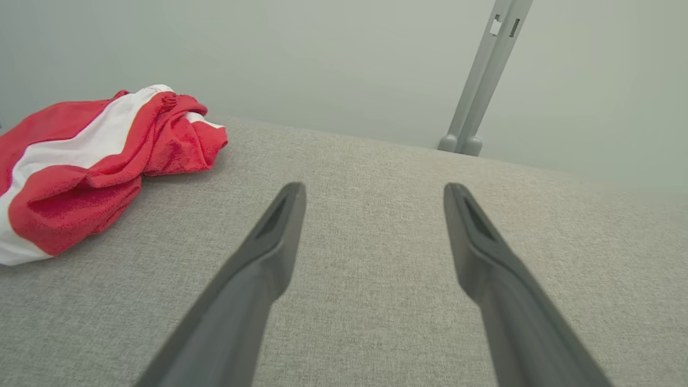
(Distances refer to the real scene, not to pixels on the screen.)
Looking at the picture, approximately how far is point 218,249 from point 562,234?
0.956ft

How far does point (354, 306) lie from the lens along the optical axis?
22.1 cm

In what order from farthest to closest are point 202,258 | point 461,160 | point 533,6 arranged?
1. point 533,6
2. point 461,160
3. point 202,258

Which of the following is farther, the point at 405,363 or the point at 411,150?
the point at 411,150

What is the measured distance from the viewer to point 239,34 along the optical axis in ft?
1.929

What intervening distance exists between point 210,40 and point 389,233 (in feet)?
1.642

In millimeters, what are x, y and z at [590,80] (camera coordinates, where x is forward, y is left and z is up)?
(659, -496, 225)

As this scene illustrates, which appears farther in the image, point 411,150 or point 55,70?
point 55,70

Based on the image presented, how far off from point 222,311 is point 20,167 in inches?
9.15

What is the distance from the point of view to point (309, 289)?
0.227 m

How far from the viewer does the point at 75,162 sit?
9.29 inches

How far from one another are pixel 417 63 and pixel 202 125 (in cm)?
45.6

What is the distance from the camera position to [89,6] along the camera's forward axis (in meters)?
0.546

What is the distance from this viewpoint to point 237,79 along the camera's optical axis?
2.092 feet

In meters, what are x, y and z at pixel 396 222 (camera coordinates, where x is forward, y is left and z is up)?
(0.290, -0.045, -0.024)

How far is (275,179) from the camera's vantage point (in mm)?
312

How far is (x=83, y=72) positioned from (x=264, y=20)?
1.093 ft

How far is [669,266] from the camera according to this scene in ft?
0.985

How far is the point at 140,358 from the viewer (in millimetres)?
182

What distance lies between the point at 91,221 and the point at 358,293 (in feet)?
0.553

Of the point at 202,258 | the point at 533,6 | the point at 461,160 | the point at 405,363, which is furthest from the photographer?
the point at 533,6

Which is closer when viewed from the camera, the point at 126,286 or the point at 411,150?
the point at 126,286

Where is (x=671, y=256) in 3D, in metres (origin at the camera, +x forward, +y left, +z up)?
(0.314, -0.315, -0.061)
